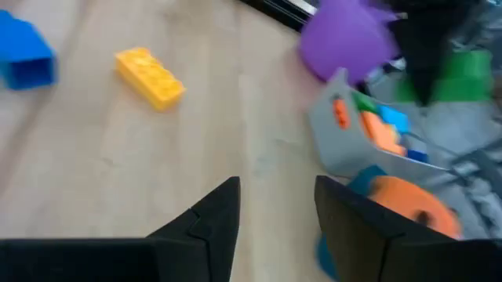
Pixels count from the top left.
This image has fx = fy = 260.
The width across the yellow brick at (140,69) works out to 0.034 m.
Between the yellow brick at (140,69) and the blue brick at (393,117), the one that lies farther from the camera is the blue brick.
